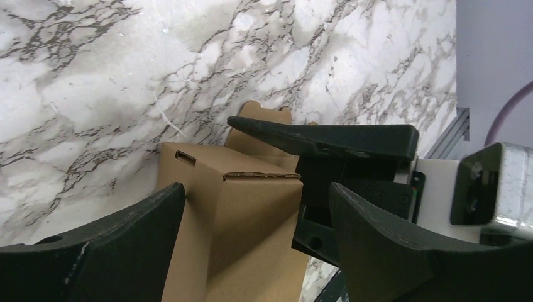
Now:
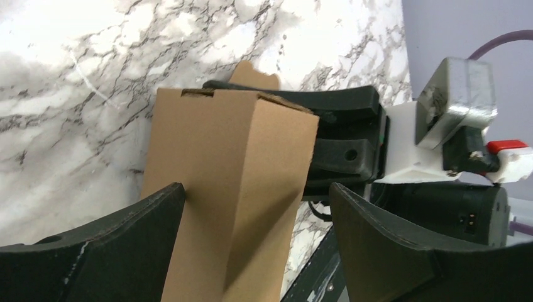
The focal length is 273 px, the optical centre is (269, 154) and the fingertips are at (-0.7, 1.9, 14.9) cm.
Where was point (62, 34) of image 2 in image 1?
[147, 77]
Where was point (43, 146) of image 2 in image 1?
[128, 174]
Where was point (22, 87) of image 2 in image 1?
[116, 125]
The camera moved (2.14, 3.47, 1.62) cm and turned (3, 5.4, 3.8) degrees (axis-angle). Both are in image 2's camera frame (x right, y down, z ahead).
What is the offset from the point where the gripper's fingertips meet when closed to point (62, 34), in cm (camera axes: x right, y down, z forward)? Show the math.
In image 1: (147, 77)
Lens distortion: small
Without the rotation = (147, 77) rotated by (-3, -5.4, -3.8) degrees = (112, 98)
Parallax in y = 98 - 34 = 64 px
Pixels from centre = 98 - 154 = -56 px
Depth = (focal length × move down - pixels from centre × move ahead) / parallax = (273 × 3.47 - (-56) × 1.62) / 64 = (947.31 - (-90.72)) / 64 = 1038.03 / 64 = 16.2 cm
Right of the camera = (x - centre x) × depth / focal length = (62 - 269) × 16.2 / 273 = -12.3 cm
Down from the camera = (y - centre y) × depth / focal length = (34 - 154) × 16.2 / 273 = -7.1 cm
Offset = (right, down, depth) - fingertips = (-12.3, -7.1, 16.2) - (-0.7, 1.9, 14.9) = (-11.6, -9.0, 1.3) cm
Is that point where the fingertips would close? no
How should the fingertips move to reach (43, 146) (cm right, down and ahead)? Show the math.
In image 1: (128, 174)
Lens distortion: small
Without the rotation = (128, 174) rotated by (-3, -5.4, -3.8) degrees = (95, 201)
Parallax in y = 201 - 146 = 55 px
Pixels from centre = 201 - 154 = 47 px
Depth = (focal length × move down - pixels from centre × move ahead) / parallax = (273 × 3.47 - 47 × 1.62) / 55 = (947.31 - 76.14) / 55 = 871.17 / 55 = 15.8 cm
Right of the camera ≈ -13.3 cm
Down from the camera ≈ -0.4 cm
Offset = (right, down, depth) - fingertips = (-13.3, -0.4, 15.8) - (-0.7, 1.9, 14.9) = (-12.6, -2.3, 0.9) cm
Is that point where the fingertips would close? no
